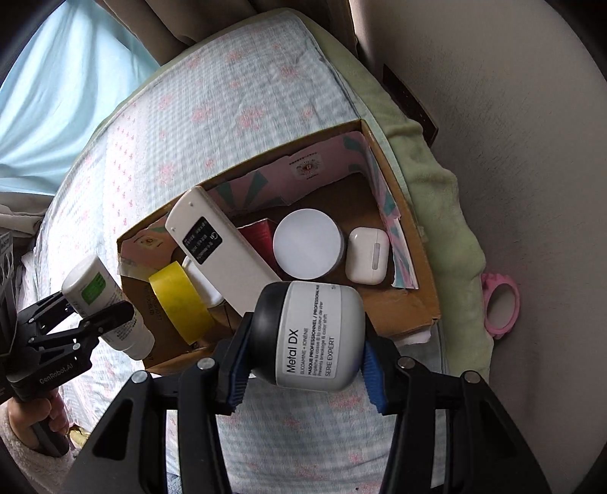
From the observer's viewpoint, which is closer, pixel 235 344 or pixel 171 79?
pixel 235 344

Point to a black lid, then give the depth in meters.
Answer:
[267,333], 0.089 meters

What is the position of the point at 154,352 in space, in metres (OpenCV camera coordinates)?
(-0.190, 0.117, 0.234)

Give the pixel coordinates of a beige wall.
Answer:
(511, 151)

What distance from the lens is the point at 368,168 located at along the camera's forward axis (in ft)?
0.672

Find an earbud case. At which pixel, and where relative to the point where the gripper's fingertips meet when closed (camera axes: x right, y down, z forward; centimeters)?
(368, 254), offset (6.4, -4.2, 10.0)

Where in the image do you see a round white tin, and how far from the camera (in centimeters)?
(307,243), 22.2 centimeters

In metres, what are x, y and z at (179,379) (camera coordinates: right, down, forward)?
(-0.042, 0.041, 0.063)

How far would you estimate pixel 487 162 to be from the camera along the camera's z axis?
0.914 ft

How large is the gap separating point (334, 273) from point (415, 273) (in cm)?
10.8

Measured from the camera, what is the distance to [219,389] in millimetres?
65

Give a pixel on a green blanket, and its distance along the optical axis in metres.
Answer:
(448,212), 0.244 metres

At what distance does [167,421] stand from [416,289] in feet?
1.595

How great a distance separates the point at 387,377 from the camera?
6.9cm

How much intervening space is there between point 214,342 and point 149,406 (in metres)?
0.261

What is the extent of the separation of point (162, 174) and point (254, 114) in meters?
0.190

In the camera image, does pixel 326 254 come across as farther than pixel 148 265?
No

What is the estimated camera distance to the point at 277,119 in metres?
0.287

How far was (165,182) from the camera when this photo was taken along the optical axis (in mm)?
331

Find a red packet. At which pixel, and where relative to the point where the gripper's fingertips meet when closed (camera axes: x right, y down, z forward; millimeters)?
(258, 236), offset (-49, -61, 111)

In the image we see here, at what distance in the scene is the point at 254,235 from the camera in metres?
0.241

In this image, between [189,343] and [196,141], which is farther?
[196,141]

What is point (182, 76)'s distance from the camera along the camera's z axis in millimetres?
349
